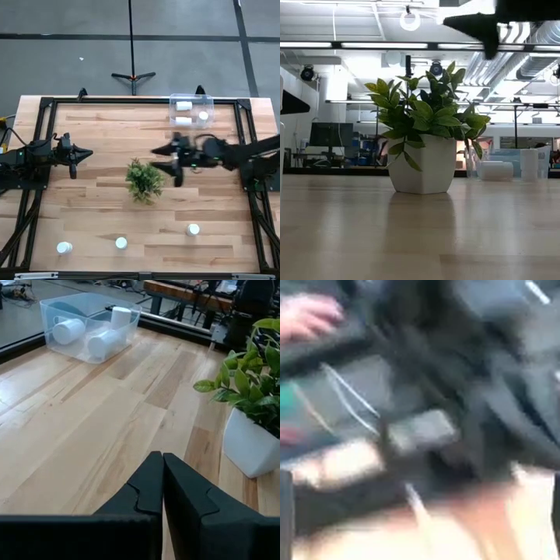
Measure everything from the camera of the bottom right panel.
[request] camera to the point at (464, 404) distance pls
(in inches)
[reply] The point at (464, 404) sits about 16.2 inches away.
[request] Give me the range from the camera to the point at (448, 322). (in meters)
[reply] About 0.426 meters from the camera.
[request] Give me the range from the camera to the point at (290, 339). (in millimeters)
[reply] About 1140 millimeters from the camera.
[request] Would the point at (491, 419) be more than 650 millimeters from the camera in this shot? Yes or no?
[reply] no
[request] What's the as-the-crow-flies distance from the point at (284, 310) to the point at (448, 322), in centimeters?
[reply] Around 77.8 centimeters, point to point.
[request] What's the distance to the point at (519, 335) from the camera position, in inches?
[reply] About 16.9 inches.
